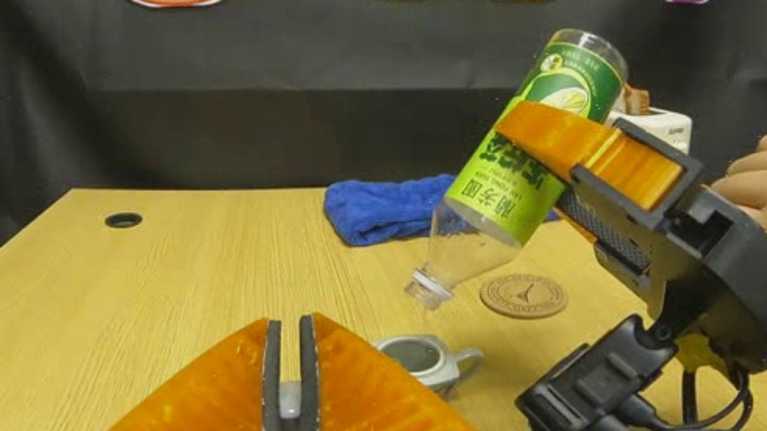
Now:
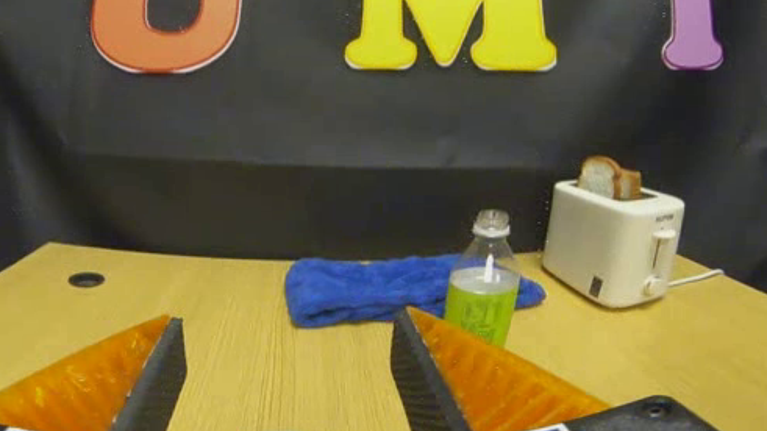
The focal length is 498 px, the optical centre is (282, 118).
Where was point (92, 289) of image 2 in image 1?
[132, 229]
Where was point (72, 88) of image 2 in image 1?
[90, 26]
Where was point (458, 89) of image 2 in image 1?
[474, 15]
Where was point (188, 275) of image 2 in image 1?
[225, 206]
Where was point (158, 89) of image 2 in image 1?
[180, 22]
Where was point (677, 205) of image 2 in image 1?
[684, 121]
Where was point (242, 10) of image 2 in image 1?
out of view
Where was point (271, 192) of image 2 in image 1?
[300, 120]
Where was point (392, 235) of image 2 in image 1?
[418, 157]
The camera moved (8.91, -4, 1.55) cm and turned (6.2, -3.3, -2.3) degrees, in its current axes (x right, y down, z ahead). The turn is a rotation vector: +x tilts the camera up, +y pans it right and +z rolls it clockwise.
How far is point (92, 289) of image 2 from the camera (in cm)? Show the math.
In image 1: (132, 229)
Lens distortion: too large to triangulate
Depth by eye ≈ 61.1 cm
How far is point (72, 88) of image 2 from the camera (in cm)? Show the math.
In image 1: (90, 26)
Lens distortion: too large to triangulate
Depth by eye ≈ 80.2 cm
